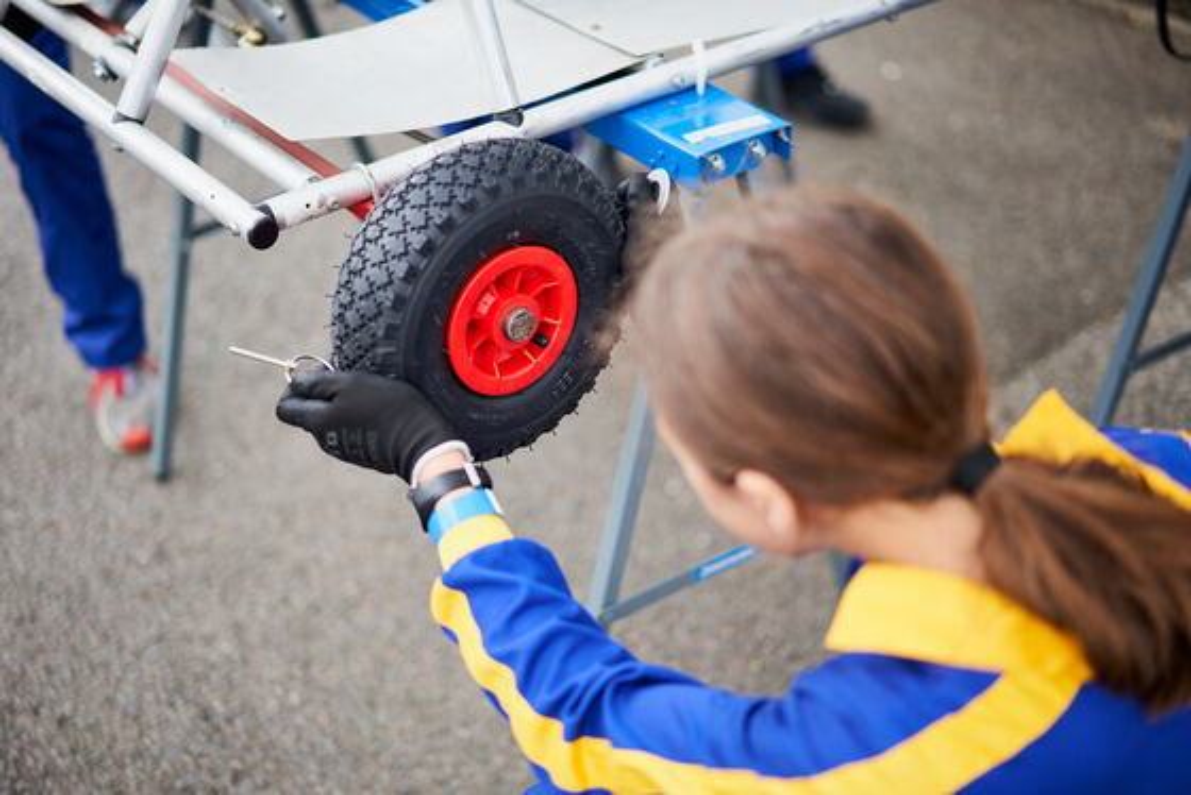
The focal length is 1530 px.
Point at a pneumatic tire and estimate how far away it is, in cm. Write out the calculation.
Location: (485, 288)
Endpoints: (439, 407), (541, 143)
Apparent span = √((541 − 439)² + (407 − 143)²) = 283 px
Physical span ≈ 21.6 cm
Distance from the camera = focal length × physical span ÷ apparent span = 1530 × 21.6 ÷ 283 = 116.8 cm
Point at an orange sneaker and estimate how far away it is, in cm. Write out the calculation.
Location: (126, 404)
Endpoints: (122, 451), (128, 364)
Apparent span = √((128 − 122)² + (451 − 364)²) = 87 px
Physical span ≈ 13.1 cm
Distance from the camera = focal length × physical span ÷ apparent span = 1530 × 13.1 ÷ 87 = 230.4 cm
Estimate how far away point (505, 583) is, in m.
1.09
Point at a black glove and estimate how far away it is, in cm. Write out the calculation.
Location: (364, 419)
Endpoints: (281, 394), (456, 438)
Apparent span = √((456 − 281)² + (438 − 394)²) = 180 px
Physical span ≈ 13.3 cm
Distance from the camera = focal length × physical span ÷ apparent span = 1530 × 13.3 ÷ 180 = 113.0 cm
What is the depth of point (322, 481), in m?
2.28
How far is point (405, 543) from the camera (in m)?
2.18
